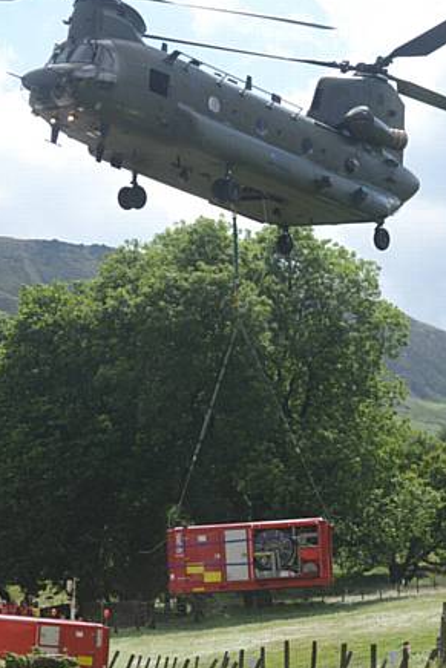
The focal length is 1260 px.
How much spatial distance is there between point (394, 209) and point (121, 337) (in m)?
33.9

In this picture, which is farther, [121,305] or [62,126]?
[121,305]

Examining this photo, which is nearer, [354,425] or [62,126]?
[62,126]

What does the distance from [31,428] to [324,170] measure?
37.6 metres

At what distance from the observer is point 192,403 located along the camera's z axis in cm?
6385

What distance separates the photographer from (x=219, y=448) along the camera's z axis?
6331 centimetres

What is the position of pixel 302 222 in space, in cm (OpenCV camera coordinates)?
(218, -305, 3450)

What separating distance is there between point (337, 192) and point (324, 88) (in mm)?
3886

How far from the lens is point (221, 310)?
205ft

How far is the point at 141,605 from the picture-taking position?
207 ft

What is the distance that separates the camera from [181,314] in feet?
204

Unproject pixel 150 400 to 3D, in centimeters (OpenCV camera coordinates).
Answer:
(-354, 328, 6228)

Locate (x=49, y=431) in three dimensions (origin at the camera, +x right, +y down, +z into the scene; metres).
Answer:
(-9.20, 5.16, 67.27)

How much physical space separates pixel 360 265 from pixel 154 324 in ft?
45.2

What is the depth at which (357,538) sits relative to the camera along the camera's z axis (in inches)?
2558

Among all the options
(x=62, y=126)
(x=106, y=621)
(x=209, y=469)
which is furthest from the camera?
(x=209, y=469)

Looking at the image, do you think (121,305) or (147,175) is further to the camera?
(121,305)

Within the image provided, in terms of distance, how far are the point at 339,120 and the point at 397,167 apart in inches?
93.8

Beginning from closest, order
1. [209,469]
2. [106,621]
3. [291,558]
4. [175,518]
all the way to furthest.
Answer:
[291,558] → [175,518] → [106,621] → [209,469]

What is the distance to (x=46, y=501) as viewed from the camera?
6515cm

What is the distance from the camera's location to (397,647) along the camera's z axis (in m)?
37.6

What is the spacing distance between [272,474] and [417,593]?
44.1ft

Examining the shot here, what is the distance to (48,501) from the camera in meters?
65.2
